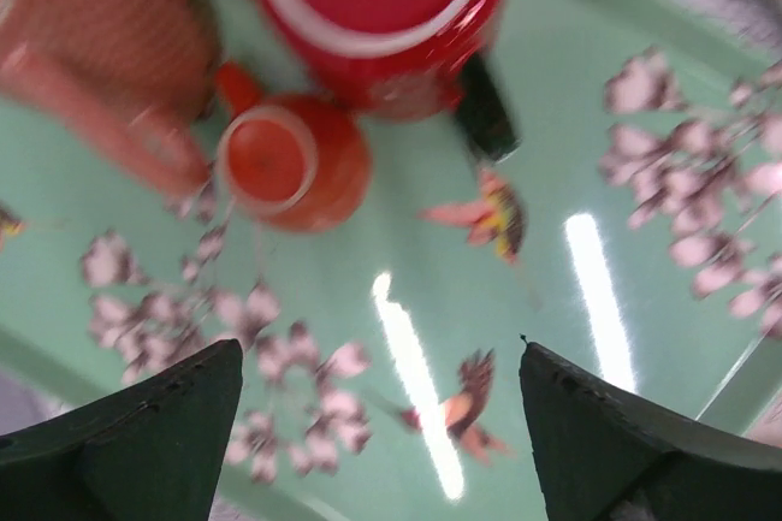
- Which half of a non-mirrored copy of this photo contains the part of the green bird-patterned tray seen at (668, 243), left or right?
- Right
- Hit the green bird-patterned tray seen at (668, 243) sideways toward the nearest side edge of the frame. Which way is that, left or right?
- Right
